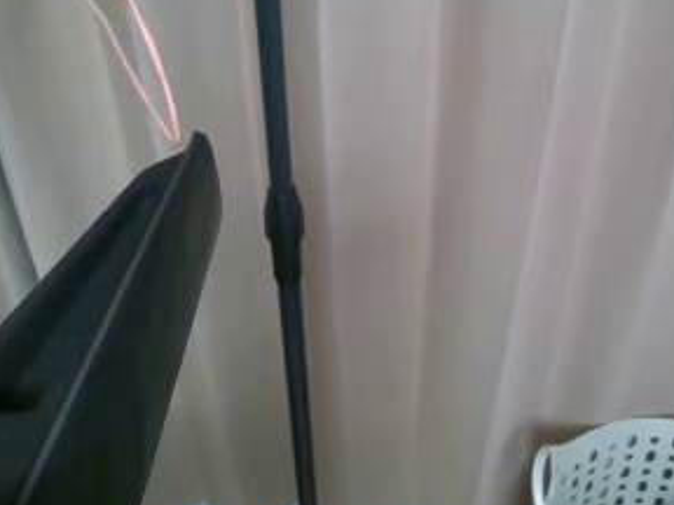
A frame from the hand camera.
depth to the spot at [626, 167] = 84.4 cm.
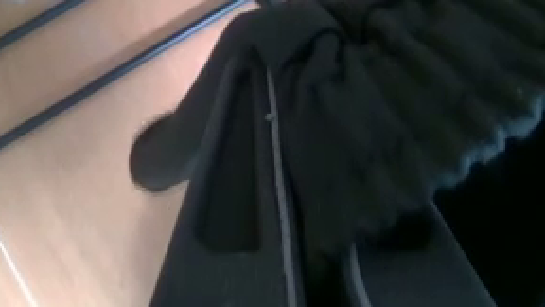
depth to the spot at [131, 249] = 114.0 cm.
